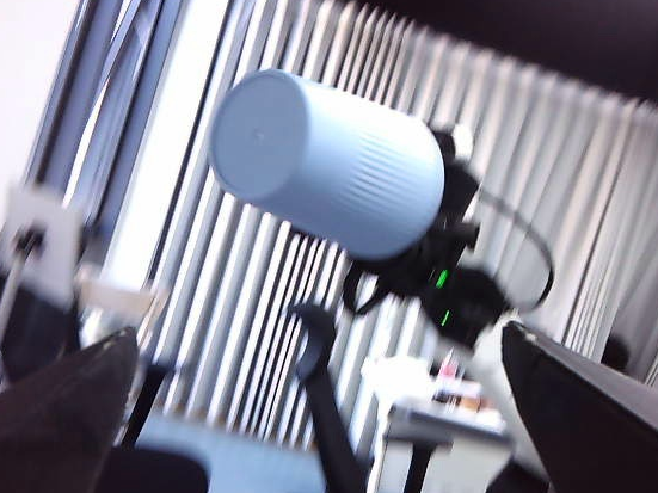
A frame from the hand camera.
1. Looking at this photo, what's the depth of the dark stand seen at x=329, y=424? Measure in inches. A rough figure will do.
66
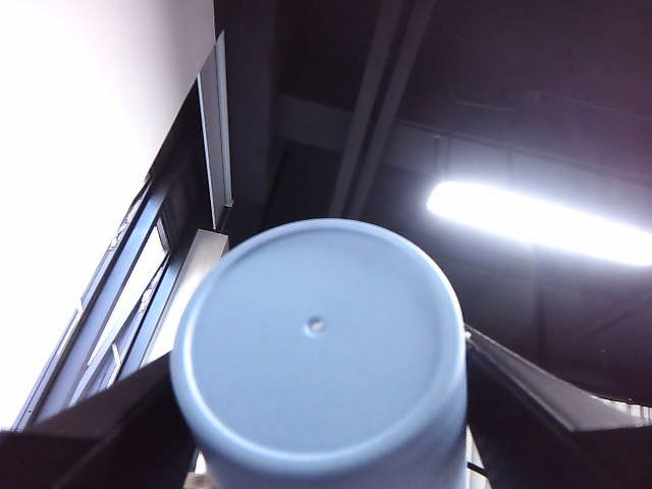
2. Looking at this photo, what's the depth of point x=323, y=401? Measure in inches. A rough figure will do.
3
